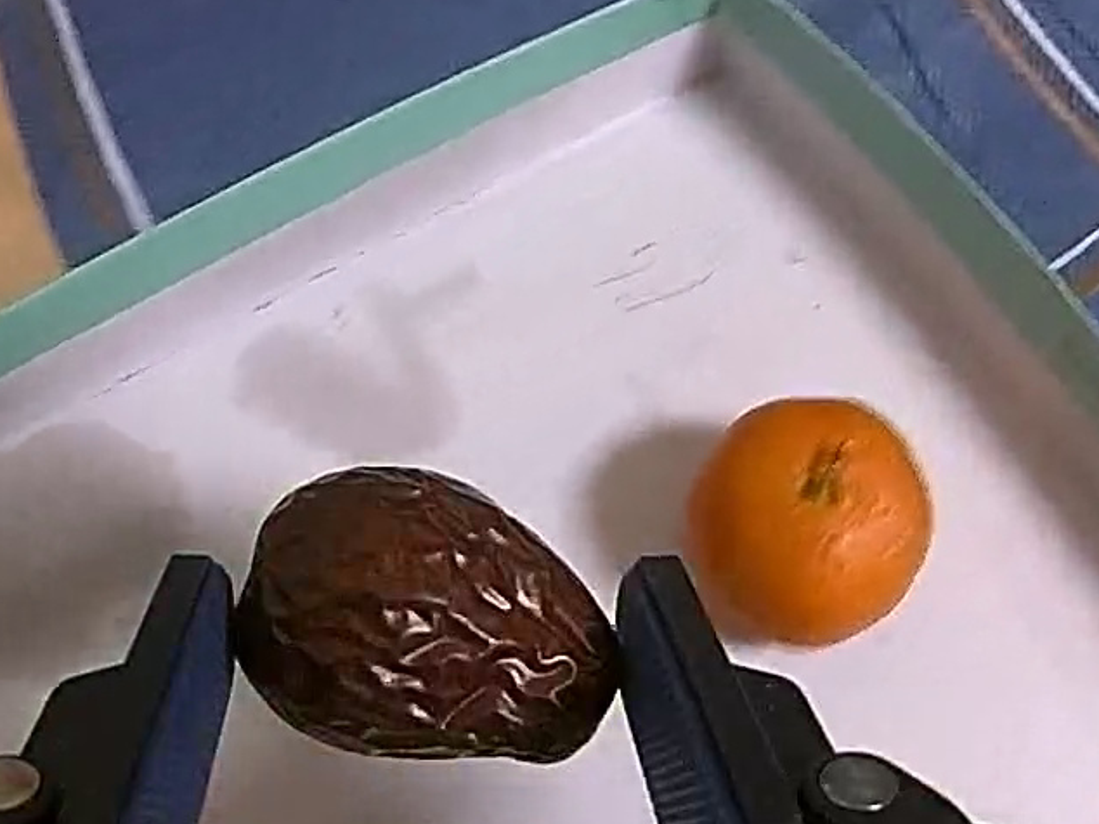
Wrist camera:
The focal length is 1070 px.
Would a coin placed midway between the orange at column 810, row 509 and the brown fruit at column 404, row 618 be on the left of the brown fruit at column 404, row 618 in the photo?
No.
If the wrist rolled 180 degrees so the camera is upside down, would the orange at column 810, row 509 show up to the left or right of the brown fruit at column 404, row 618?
Left.
